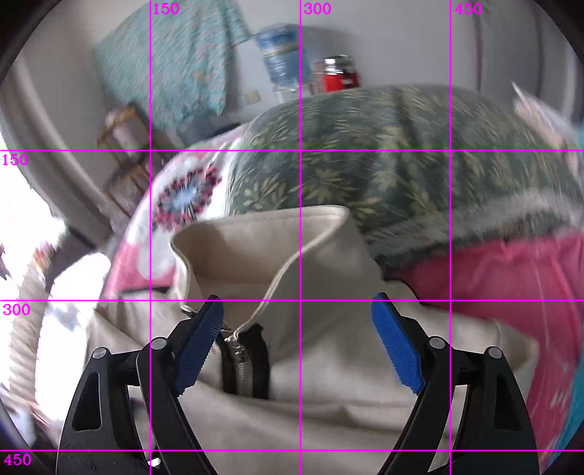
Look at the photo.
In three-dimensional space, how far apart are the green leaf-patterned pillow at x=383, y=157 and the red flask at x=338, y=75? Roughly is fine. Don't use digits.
thirty-three centimetres
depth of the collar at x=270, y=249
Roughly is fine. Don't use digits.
seventeen centimetres
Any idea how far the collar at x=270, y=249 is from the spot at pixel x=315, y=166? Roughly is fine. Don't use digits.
eight centimetres
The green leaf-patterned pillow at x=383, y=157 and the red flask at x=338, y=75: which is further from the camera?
the red flask
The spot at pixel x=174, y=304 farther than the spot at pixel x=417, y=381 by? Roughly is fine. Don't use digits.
thirteen centimetres
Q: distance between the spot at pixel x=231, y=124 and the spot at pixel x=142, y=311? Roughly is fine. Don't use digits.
one hundred fifty-nine centimetres
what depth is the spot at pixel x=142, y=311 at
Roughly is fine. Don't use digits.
twenty centimetres
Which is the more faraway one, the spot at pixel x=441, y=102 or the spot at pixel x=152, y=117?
the spot at pixel x=152, y=117
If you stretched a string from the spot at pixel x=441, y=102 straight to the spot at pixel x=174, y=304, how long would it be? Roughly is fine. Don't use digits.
thirty-seven centimetres
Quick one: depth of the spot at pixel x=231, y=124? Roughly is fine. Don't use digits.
one hundred forty-five centimetres
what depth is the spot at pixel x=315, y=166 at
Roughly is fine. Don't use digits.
nineteen centimetres
